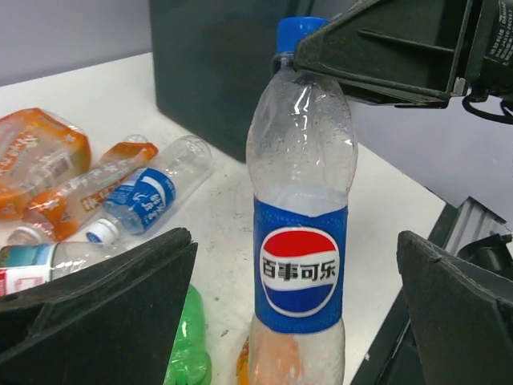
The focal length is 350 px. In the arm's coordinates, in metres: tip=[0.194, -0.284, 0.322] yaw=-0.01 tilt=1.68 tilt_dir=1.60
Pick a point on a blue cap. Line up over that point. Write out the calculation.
Blue cap: at (296, 27)
Going straight down, the gripper lands at: (278, 265)
Gap right in the image ≈ -0.019 m (measured parallel to the ground, though from here the point appears right of the landing spot)
Gap up in the image ≈ 0.089 m
Image right, in the arm's axes = (cos(yaw), sin(yaw)) = (cos(-0.01), sin(-0.01)) = (1.000, -0.010)
Image up, in the arm's axes = (-sin(yaw), cos(yaw)) = (0.010, 1.000)
Move = gap right × image right + gap up × image up = -0.019 × (1.000, -0.010) + 0.089 × (0.010, 1.000) = (-0.018, 0.089) m
Goal = tip + move = (0.194, -0.284) + (-0.018, 0.089) = (0.176, -0.195) m
Distance to move = √((-0.018)² + 0.089²) = 0.091 m
Lined up before moving (within 0.02 m)? 0.091 ≥ 0.02, so no
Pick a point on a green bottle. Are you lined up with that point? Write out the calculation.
Green bottle: at (190, 365)
Going straight down, the gripper lands at: (278, 265)
Gap right in the image ≈ -0.026 m
Gap up in the image ≈ 0.025 m (measured parallel to the ground, though from here the point appears below the landing spot)
Image right, in the arm's axes = (cos(yaw), sin(yaw)) = (cos(-0.01), sin(-0.01)) = (1.000, -0.010)
Image up, in the arm's axes = (-sin(yaw), cos(yaw)) = (0.010, 1.000)
Move = gap right × image right + gap up × image up = -0.026 × (1.000, -0.010) + 0.025 × (0.010, 1.000) = (-0.026, 0.025) m
Goal = tip + move = (0.194, -0.284) + (-0.026, 0.025) = (0.168, -0.259) m
Distance to move = √((-0.026)² + 0.025²) = 0.036 m
Lined up (within 0.02 m)? 0.036 ≥ 0.02, so no
